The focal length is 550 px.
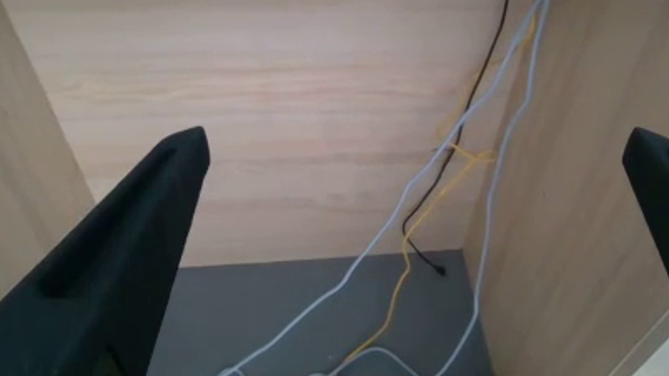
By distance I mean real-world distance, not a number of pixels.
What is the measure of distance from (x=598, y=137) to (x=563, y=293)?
0.784ft

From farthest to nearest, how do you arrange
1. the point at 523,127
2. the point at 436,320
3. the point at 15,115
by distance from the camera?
the point at 436,320
the point at 523,127
the point at 15,115

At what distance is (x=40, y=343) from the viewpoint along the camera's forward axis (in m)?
0.077

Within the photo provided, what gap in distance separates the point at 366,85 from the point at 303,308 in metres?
0.499

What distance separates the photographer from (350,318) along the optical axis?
3.657 ft

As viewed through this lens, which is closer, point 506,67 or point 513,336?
point 506,67

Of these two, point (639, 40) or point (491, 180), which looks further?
point (491, 180)

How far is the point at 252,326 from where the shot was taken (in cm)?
110.8

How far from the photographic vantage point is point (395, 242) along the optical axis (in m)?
1.168

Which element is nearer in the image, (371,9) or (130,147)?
(371,9)

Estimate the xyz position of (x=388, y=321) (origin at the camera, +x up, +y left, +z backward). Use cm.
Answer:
(-26.9, -10.7, -111.1)

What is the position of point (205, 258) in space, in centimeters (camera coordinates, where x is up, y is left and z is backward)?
(-14.7, 26.8, -117.4)

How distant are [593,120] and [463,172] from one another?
384mm

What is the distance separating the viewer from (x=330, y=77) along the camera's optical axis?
2.767ft

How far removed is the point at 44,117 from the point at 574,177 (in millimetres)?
747

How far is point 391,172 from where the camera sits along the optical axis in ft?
3.329

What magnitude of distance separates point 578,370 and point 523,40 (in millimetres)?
467

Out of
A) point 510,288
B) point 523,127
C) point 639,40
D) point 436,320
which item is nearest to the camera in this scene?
point 639,40

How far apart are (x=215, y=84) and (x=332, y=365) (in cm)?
57.0

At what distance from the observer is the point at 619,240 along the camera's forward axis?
614mm

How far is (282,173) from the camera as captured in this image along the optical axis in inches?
39.21

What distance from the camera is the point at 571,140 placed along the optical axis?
701 mm

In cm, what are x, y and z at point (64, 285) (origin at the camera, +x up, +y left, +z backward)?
(-1.5, 4.2, -8.9)
